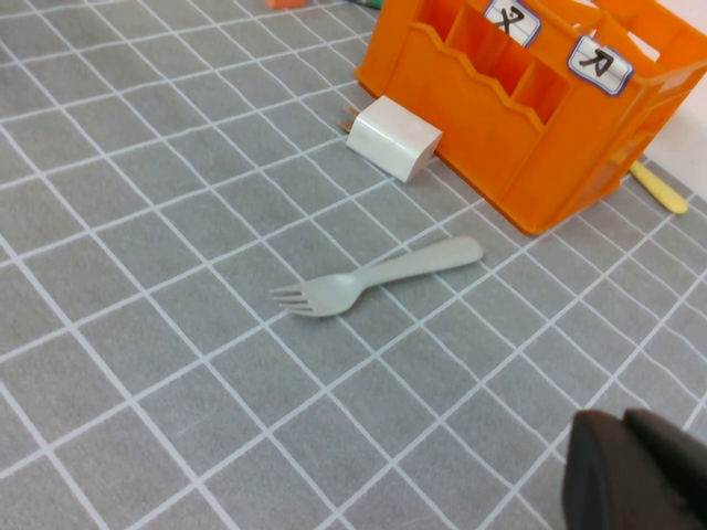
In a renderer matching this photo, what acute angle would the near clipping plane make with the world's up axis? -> 44°
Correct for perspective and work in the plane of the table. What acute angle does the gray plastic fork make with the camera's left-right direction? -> 32°
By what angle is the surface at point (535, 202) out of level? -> 80°
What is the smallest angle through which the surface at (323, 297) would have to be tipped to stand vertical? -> 81°
